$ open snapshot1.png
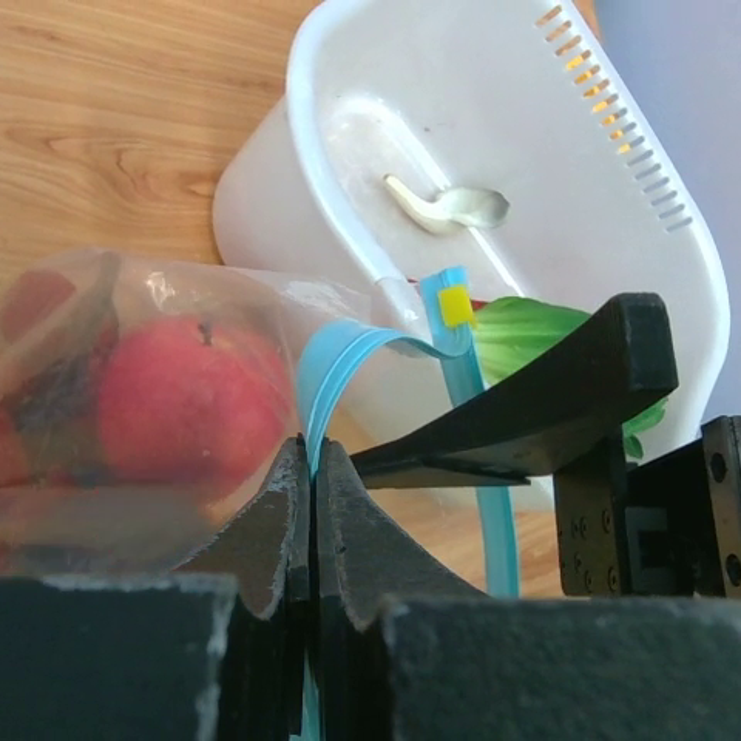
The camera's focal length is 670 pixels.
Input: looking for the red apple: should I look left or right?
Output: Left.
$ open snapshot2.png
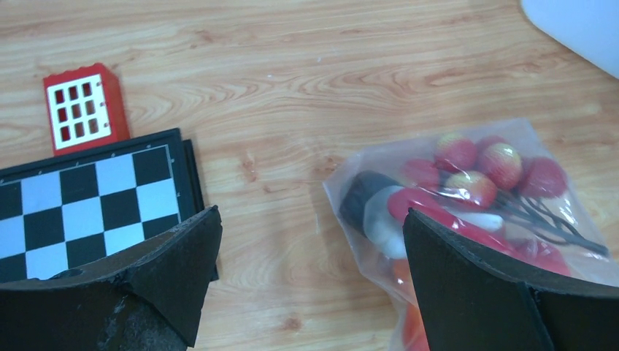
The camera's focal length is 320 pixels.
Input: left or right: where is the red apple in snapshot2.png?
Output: Right.
